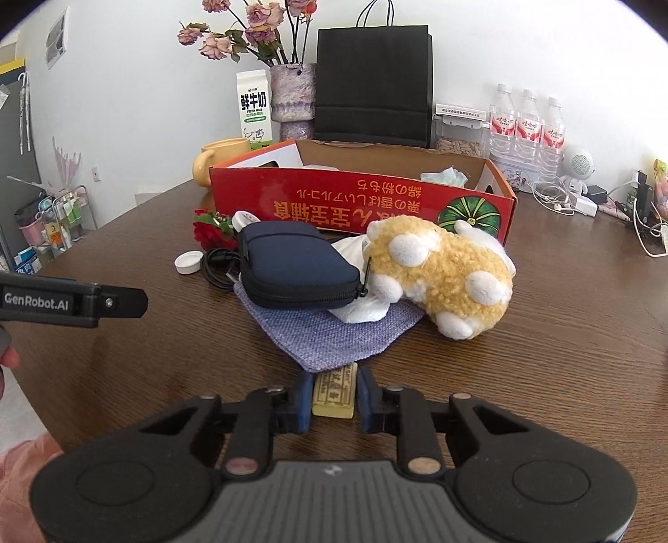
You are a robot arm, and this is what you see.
Which of the two, the spot at 224,526 or the red box at 359,205, is further from the camera? -> The red box at 359,205
Tell me how far into the scene the spot at 522,275 sits, measured from the camera. -> Roughly 10.6 inches
closer to camera: the spot at 344,268 or the spot at 481,494? -> The spot at 481,494
